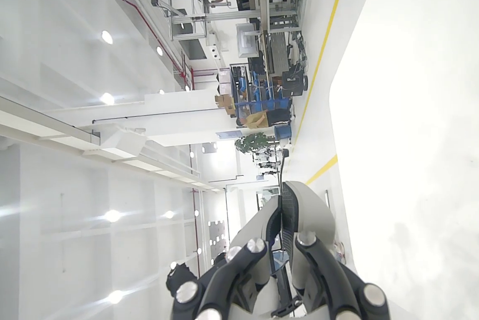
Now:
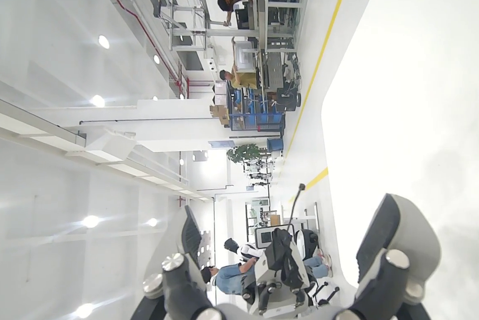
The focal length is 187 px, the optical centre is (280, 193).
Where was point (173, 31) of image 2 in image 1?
[172, 19]
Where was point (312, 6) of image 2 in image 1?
out of view
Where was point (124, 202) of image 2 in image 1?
[142, 196]
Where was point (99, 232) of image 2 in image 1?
[121, 225]
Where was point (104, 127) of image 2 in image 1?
[115, 125]
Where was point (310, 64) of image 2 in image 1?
[316, 44]
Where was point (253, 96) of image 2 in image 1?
[257, 82]
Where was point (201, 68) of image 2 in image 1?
[204, 56]
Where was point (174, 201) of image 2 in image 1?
[188, 193]
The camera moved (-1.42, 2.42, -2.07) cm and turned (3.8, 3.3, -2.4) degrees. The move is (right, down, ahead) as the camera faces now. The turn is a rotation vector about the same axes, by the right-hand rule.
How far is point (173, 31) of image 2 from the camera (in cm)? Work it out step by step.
Match in image 1: (172, 19)
Lens distortion: small
Without the rotation = (172, 19) rotated by (-3.8, -3.3, 2.4) degrees = (171, 31)
Disparity in x = 171 - 173 = -2 px, too small to triangulate
Estimated depth ≈ 348.1 cm
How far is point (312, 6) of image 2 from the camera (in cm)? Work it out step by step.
Match in image 1: out of view, so can't triangulate
Estimated depth ≈ 261.8 cm
